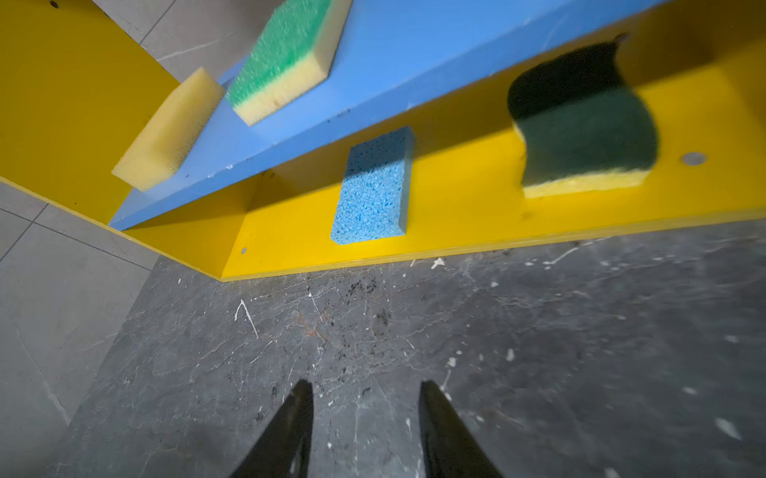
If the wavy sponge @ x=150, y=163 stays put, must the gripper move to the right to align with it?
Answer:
No.
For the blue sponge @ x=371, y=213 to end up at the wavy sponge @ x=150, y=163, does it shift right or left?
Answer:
Left.
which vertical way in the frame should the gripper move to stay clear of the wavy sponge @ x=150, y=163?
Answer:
Down.
